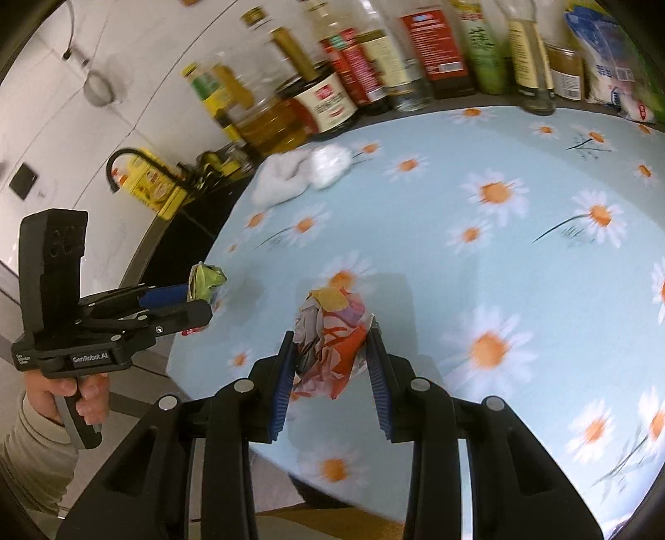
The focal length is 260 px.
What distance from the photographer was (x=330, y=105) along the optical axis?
0.322 m

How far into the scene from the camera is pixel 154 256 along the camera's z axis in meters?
0.626

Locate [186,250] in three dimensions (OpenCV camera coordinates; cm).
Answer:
(-44.8, -8.0, 71.1)

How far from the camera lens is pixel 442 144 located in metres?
0.241

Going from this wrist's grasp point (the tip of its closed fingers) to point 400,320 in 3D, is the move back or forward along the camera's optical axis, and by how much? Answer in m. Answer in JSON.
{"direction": "forward", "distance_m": 0.049}

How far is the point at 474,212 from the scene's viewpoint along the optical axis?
0.607 ft

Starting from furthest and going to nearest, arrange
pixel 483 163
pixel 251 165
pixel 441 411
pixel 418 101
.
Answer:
pixel 251 165 → pixel 418 101 → pixel 483 163 → pixel 441 411

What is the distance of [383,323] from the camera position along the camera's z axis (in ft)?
0.604

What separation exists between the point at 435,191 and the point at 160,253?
0.738m

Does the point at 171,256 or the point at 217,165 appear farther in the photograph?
the point at 171,256

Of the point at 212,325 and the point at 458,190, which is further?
the point at 212,325

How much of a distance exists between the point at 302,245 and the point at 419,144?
182mm

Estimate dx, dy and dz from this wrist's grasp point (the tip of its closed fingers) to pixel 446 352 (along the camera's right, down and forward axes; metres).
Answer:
(0.075, 0.014, 0.020)

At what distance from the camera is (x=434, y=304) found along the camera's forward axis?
0.170 m

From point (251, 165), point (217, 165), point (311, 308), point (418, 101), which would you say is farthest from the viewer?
point (217, 165)

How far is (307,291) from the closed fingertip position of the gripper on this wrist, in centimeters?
11.3

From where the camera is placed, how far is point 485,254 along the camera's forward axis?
0.165 meters

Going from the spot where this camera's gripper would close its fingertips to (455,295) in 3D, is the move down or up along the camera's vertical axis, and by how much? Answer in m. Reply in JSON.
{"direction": "up", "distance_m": 0.022}

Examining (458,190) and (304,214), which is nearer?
(458,190)

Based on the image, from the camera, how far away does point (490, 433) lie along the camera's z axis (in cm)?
5.2

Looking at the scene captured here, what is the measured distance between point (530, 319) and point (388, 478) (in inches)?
5.45

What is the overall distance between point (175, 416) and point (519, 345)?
0.588 ft

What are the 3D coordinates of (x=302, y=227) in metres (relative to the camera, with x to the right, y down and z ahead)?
(-0.031, -0.055, 0.289)

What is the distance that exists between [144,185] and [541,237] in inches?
34.66

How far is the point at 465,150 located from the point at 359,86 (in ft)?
0.645

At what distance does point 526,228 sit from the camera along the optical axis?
0.153 meters

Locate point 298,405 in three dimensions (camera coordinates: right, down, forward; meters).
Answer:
(-0.025, 0.103, 0.185)
